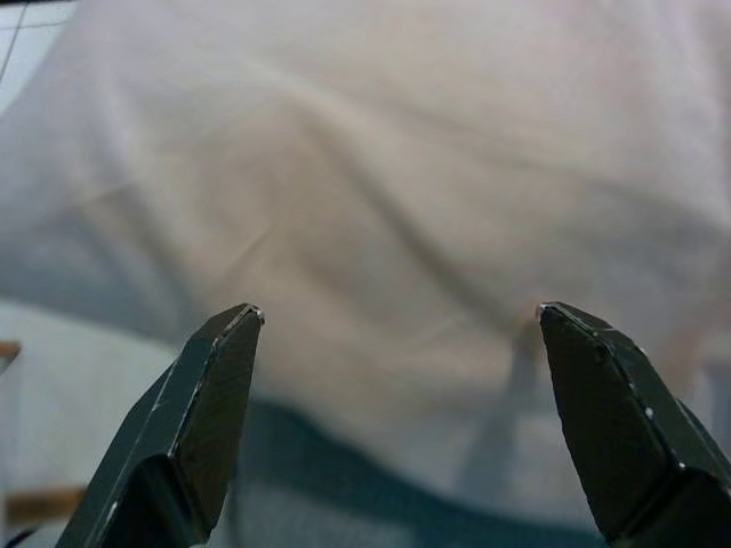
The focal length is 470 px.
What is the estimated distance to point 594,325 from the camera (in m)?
0.100

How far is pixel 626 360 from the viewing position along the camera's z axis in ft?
0.271

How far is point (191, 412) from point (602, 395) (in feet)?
0.235

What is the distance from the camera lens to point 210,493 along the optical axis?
7.7 centimetres

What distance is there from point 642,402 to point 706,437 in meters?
0.011

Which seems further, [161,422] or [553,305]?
[553,305]

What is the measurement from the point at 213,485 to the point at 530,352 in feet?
0.271

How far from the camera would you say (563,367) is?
0.101 m

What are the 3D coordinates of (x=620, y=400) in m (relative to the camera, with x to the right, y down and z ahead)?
(0.043, 0.022, 0.079)

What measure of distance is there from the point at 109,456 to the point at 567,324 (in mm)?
91

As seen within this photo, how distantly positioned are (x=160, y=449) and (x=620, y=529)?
78 millimetres

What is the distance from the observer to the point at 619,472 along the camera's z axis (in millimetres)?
79

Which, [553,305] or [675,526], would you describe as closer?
[675,526]

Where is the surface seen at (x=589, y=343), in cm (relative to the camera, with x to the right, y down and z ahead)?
(4.3, 1.4, 9.1)

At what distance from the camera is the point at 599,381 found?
8.6cm

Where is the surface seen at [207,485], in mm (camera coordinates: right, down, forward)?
(-27, 35, 76)

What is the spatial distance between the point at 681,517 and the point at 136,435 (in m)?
0.082

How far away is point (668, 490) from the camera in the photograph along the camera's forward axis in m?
0.068

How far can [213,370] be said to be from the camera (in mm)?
82

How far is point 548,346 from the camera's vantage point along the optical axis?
0.364 ft
